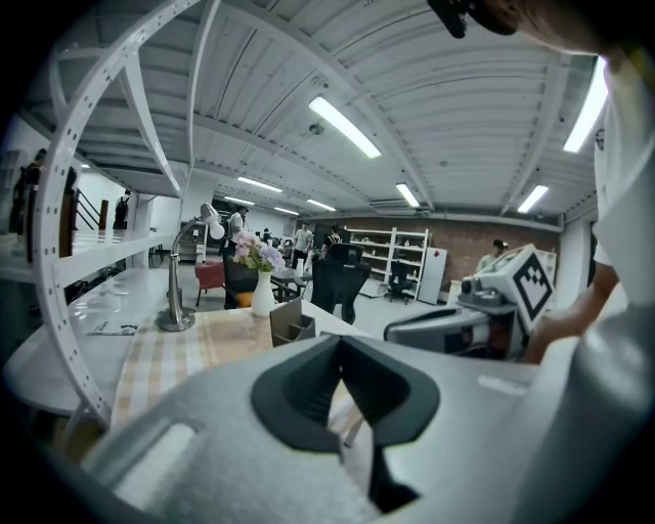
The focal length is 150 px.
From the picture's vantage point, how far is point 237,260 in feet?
1.771

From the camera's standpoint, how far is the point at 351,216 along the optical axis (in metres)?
5.473

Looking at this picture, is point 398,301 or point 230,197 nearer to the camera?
point 398,301

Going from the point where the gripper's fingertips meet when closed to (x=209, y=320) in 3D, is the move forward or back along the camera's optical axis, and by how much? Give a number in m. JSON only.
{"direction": "forward", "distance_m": 0.370}

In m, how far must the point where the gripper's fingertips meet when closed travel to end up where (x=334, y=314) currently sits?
1.241

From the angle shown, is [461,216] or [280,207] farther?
[280,207]

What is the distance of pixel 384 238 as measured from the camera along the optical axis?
192.91 inches

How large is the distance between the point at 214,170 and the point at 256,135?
2.108 m

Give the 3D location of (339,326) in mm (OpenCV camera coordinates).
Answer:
(26, 294, 642)

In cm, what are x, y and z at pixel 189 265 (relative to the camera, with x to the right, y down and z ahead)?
(-423.4, 17.0, 359.1)

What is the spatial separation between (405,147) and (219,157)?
13.156 feet

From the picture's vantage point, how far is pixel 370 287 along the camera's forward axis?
4.023 metres

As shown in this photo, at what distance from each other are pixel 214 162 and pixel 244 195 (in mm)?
1796

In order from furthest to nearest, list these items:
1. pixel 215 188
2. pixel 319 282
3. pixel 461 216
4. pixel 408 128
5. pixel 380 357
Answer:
pixel 215 188 > pixel 461 216 > pixel 408 128 > pixel 319 282 > pixel 380 357

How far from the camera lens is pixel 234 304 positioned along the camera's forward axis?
113.2 centimetres

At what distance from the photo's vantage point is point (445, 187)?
292.3 centimetres

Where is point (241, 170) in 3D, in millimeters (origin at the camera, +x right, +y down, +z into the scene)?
(-2537, -2464, 3527)

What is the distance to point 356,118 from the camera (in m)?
1.602

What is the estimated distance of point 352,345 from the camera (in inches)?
3.69

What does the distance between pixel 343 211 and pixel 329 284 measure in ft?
15.930

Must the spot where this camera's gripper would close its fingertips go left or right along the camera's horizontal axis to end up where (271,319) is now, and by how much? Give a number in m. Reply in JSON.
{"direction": "left", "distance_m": 0.163}

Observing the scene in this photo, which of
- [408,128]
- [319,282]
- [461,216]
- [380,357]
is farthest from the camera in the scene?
[461,216]

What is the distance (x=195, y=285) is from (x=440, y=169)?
529.1 cm

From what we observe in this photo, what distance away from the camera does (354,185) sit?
3959 millimetres

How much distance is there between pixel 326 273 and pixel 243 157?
360.4 cm

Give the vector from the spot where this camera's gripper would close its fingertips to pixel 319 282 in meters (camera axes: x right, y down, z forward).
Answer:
(-0.115, 0.130, 1.097)
